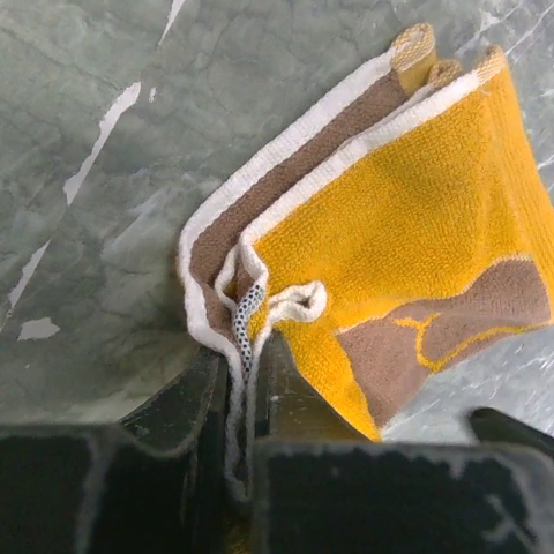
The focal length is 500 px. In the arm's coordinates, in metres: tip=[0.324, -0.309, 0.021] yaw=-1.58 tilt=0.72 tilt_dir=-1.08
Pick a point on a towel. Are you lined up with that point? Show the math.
Towel: at (409, 197)
Where the gripper would land if it went straight down: (226, 315)
Offset right in the image ≈ 0.055 m
Offset up in the image ≈ 0.035 m
Image right, in the arm's axes = (cos(yaw), sin(yaw)) = (cos(-1.58), sin(-1.58)) = (-0.009, -1.000)
Image up, in the arm's axes = (-sin(yaw), cos(yaw)) = (1.000, -0.009)
Move = offset right · image right + offset up · image up = 0.055 · (-0.009, -1.000) + 0.035 · (1.000, -0.009) = (0.035, -0.055) m
Goal = tip + move = (0.324, -0.309) + (0.035, -0.055) = (0.359, -0.364) m
Length of the move = √(0.035² + (-0.055)²) = 0.065 m
Lined up (within 0.02 m)? 0.065 ≥ 0.02, so no
